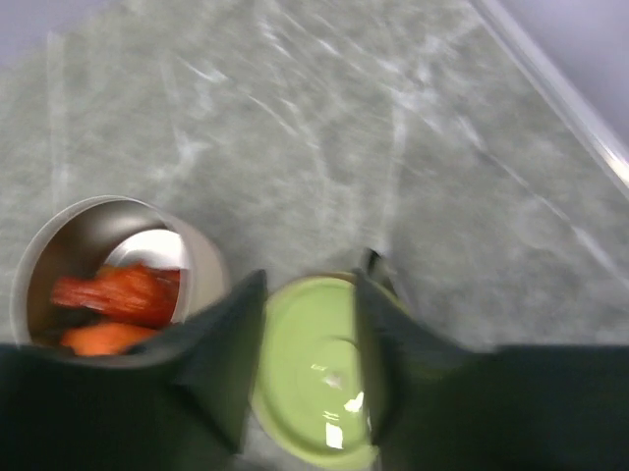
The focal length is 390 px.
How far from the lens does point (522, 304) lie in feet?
0.80

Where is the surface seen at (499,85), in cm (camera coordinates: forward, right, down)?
(28.4, 13.2, -10.9)

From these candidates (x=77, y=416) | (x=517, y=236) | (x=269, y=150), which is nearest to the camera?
(x=77, y=416)

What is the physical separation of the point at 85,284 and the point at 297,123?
0.19 meters

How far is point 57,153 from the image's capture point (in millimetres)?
342

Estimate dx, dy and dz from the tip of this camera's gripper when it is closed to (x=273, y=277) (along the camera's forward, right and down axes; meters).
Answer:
(0.129, -0.029, 0.013)

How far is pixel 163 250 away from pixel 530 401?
0.29m

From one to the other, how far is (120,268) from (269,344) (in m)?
0.10

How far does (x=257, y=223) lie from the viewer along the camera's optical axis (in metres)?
0.29

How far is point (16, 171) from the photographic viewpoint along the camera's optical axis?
1.133 ft

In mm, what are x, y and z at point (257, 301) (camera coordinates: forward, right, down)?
(124, -21, 22)

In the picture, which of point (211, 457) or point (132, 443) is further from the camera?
point (211, 457)

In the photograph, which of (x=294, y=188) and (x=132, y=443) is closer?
(x=132, y=443)

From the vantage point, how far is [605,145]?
0.26 meters

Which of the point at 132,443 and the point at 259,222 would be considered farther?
the point at 259,222

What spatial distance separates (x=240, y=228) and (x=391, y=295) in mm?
122

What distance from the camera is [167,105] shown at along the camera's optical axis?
33.3 cm

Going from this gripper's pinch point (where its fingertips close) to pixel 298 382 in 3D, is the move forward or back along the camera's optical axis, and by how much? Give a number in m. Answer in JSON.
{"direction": "forward", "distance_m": 0.094}

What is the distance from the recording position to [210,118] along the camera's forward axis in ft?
1.05

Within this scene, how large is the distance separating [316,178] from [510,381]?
266 millimetres

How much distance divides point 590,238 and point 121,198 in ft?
0.99

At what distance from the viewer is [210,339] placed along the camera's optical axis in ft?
0.27

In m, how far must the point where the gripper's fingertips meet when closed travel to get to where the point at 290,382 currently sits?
0.12

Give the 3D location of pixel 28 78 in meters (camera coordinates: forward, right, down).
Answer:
(0.370, -0.283, -0.150)

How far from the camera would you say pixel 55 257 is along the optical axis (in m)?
0.25

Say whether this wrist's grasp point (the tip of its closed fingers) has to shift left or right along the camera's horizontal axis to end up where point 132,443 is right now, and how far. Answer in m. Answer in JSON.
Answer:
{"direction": "left", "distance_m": 0.021}

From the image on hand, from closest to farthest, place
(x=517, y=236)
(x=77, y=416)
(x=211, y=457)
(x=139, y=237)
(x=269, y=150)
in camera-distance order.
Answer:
(x=77, y=416)
(x=211, y=457)
(x=517, y=236)
(x=139, y=237)
(x=269, y=150)
